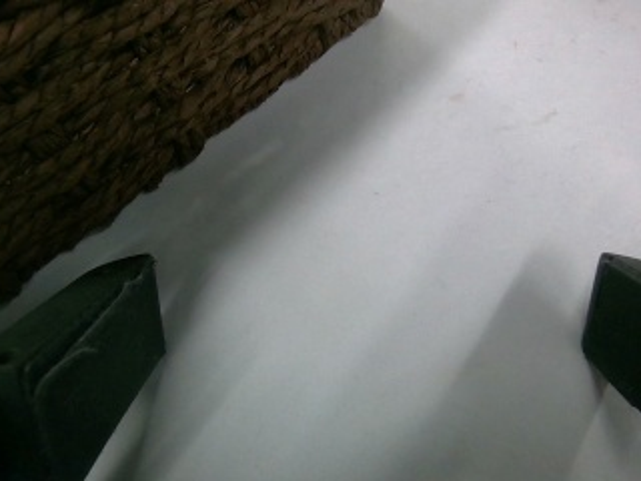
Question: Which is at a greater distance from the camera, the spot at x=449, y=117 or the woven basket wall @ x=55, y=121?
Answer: spot at x=449, y=117

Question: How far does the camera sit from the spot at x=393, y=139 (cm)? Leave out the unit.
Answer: 11.9

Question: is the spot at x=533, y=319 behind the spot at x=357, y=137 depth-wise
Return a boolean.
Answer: false

